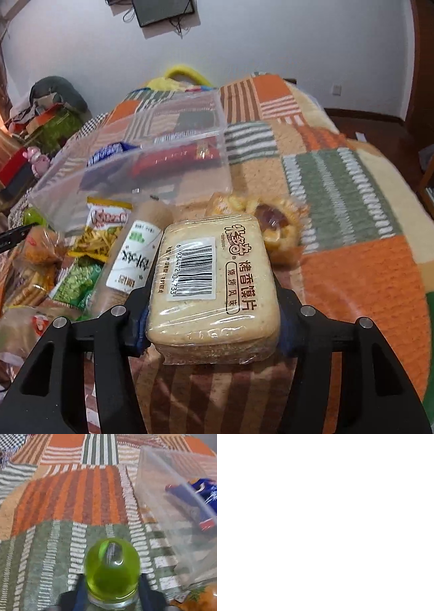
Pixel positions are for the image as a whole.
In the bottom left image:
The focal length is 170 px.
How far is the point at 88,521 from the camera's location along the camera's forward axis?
0.661 ft

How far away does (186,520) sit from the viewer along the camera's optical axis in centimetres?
13.3

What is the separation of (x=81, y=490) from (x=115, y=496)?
0.051m

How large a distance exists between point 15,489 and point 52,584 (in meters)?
0.230

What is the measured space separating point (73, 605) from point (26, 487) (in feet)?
0.854

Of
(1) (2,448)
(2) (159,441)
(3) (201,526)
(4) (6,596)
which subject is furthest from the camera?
(1) (2,448)

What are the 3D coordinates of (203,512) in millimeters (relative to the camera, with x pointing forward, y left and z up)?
(108, -70, 9)

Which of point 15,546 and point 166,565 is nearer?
point 166,565

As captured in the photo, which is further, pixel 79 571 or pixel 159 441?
pixel 159 441

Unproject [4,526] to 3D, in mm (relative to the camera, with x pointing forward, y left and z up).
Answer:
(213, 156, -3)

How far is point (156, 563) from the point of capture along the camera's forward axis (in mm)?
164

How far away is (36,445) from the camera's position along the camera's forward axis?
1.530 ft

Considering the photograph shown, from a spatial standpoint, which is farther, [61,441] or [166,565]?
[61,441]

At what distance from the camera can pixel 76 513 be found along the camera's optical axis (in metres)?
0.205

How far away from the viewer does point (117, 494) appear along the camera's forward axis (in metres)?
0.246

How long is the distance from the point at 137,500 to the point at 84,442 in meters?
0.364

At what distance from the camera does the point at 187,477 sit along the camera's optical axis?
23.4 centimetres

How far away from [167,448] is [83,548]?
21.22 inches

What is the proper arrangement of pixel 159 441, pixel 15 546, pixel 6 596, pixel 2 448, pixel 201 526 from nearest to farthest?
pixel 201 526 → pixel 6 596 → pixel 15 546 → pixel 159 441 → pixel 2 448

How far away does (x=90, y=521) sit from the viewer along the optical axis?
202mm

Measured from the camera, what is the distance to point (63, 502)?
0.709 feet

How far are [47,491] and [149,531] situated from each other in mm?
160

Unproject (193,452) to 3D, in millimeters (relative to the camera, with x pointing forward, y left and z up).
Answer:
(567, -340, 292)
